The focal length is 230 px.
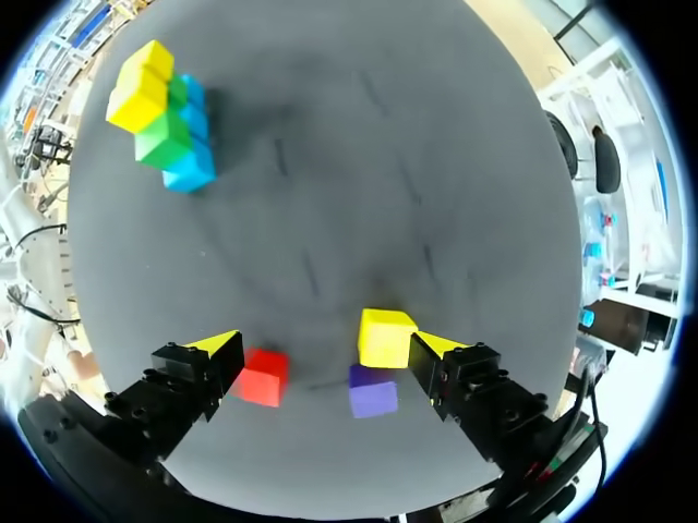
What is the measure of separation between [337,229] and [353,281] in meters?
0.038

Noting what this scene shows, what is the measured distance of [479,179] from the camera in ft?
0.491

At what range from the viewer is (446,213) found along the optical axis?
0.502ft

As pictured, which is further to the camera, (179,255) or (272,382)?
(179,255)

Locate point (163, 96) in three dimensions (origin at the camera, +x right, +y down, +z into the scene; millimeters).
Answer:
(-108, -100, 90)

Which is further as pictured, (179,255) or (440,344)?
(179,255)

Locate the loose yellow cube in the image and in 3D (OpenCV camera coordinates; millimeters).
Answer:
[386,337], at (32, 50, 128)

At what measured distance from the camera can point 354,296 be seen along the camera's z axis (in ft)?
0.522

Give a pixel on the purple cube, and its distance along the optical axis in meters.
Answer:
(374,389), 0.131 meters

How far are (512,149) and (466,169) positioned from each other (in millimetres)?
65

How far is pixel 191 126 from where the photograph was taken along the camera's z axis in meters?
0.128

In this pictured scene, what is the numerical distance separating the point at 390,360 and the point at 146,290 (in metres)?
0.220

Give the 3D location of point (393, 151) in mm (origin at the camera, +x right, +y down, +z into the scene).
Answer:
(44, -73, 152)

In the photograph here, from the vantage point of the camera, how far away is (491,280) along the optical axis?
0.506 ft

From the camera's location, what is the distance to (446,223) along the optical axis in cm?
15.3

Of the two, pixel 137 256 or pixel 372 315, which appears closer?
pixel 372 315

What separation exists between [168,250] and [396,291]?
0.189 m

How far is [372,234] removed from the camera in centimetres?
15.6

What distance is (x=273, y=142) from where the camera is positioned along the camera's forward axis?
0.508 feet
